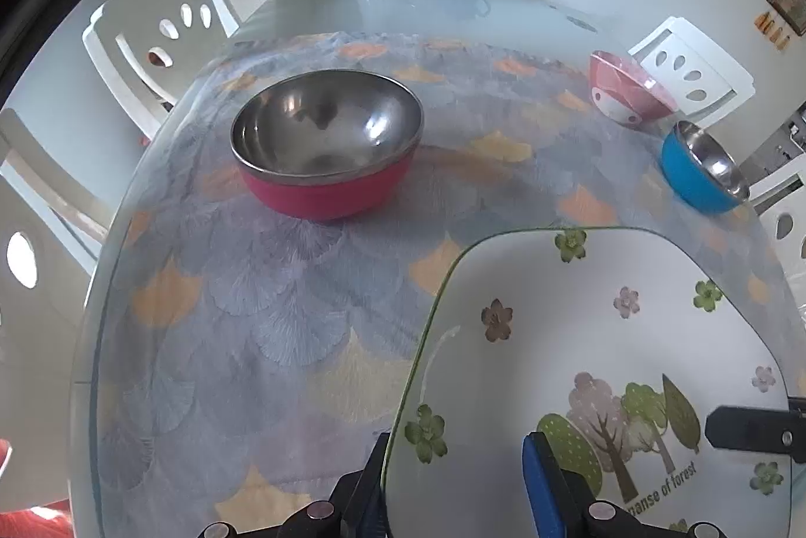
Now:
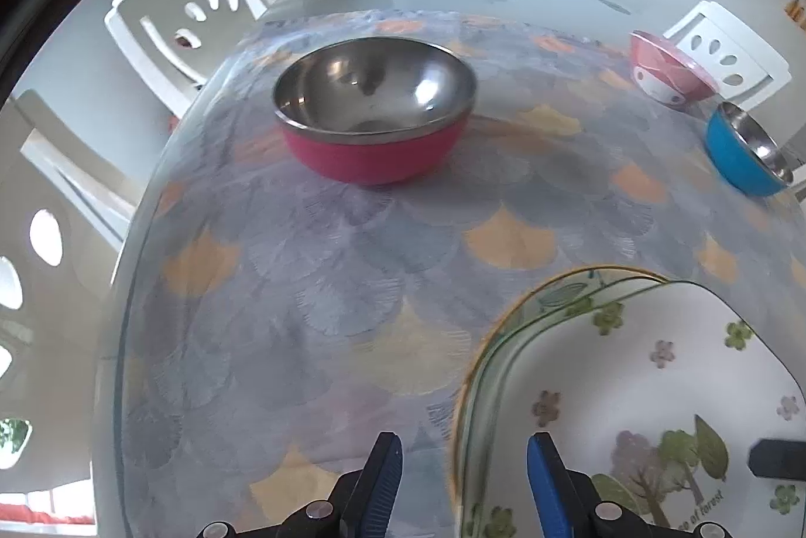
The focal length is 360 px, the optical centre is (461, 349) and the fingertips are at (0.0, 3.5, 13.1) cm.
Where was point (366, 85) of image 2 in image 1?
[320, 120]
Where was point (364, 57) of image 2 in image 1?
[318, 92]
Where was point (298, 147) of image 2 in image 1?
[253, 186]
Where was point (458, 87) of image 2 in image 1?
[406, 123]
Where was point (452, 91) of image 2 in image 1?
[400, 127]
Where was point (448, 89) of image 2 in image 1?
[397, 125]
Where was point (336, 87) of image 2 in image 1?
[290, 123]
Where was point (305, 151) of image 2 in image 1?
[259, 190]
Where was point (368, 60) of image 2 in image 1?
[321, 95]
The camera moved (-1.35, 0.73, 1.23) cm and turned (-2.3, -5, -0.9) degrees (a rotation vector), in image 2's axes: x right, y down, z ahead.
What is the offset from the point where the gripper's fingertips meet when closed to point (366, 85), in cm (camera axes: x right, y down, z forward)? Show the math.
In image 1: (320, 120)
Lens distortion: too large to triangulate
Estimated depth ≈ 18.3 cm
Right of the camera ≈ -6.2 cm
Down from the camera ≈ -17.2 cm
Offset = (right, down, depth) − fingertips = (-6.2, -17.2, 18.3) − (0.0, 3.5, 13.1) = (-6.2, -20.7, 5.2) cm
If I closed now, would that point be between the fingertips? no
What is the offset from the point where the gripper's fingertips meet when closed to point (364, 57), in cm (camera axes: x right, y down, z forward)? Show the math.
In image 1: (318, 92)
Lens distortion: too large to triangulate
Estimated depth ≈ 16.9 cm
Right of the camera ≈ -6.2 cm
Down from the camera ≈ -18.9 cm
Offset = (right, down, depth) − fingertips = (-6.2, -18.9, 16.9) − (0.0, 3.5, 13.1) = (-6.2, -22.4, 3.8) cm
If I closed now, would that point be between the fingertips? no
